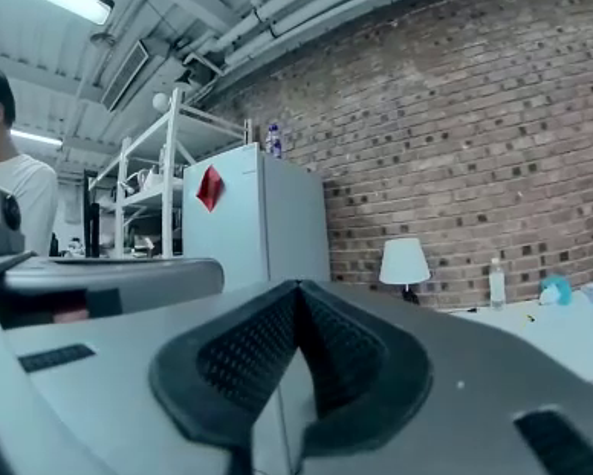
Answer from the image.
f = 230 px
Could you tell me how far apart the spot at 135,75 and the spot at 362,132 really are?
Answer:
Around 208.3 cm.
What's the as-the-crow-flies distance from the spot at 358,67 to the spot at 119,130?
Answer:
Estimated: 383.0 cm.
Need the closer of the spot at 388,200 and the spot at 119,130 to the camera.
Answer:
The nearer one is the spot at 388,200.
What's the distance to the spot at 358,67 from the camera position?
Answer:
It's about 110.3 cm away.
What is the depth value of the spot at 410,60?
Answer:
92.4 cm, roughly.
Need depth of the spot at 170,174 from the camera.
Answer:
About 107.7 cm.
